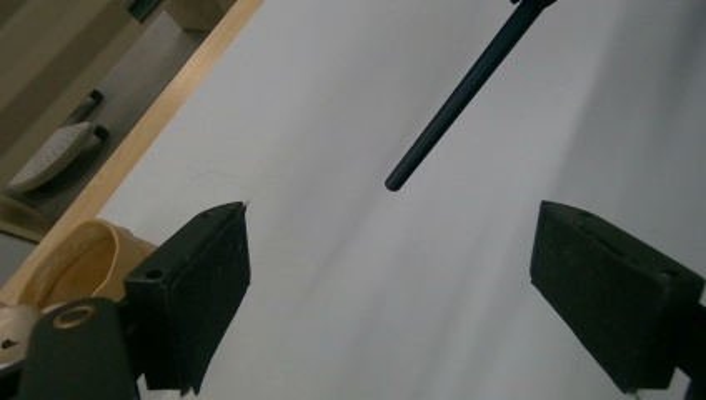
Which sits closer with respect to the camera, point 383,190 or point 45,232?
point 383,190

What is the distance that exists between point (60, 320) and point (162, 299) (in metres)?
0.016

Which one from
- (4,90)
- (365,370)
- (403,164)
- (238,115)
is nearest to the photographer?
(403,164)

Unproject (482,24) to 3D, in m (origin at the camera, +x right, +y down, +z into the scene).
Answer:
(0.106, -0.145, 0.296)

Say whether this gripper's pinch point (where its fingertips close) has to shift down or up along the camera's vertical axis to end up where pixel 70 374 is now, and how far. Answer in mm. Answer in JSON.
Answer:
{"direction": "down", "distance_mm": 16}

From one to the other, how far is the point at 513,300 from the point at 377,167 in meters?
0.127

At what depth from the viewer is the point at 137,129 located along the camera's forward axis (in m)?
0.449

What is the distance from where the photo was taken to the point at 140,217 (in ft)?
1.098

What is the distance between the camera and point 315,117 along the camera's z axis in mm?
314

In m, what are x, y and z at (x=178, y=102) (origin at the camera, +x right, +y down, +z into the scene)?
(-0.216, -0.120, 0.445)

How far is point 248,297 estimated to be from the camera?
0.251 meters

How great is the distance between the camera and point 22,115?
110.1cm

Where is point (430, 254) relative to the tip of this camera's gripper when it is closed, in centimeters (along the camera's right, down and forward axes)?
(3.7, 2.6, 10.7)

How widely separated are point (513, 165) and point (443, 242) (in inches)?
2.62

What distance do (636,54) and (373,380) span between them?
0.262 m

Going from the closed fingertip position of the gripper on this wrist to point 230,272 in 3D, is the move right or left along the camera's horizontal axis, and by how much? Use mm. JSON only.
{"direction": "left", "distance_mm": 39}

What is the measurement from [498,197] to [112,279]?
22.9 cm

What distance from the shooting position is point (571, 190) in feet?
0.680

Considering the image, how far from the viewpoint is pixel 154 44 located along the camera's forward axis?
1933 mm

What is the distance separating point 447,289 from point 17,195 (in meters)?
2.018

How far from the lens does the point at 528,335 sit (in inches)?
7.15

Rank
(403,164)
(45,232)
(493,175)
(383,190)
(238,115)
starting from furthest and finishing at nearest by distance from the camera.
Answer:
(45,232) > (238,115) > (383,190) > (493,175) > (403,164)

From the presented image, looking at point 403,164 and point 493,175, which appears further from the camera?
point 493,175

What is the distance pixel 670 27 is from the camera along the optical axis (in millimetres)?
234

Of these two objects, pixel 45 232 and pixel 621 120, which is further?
pixel 45 232

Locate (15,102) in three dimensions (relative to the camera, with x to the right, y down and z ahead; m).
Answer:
(-1.015, -0.292, 1.079)

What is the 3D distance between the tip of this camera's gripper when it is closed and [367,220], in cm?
13.4
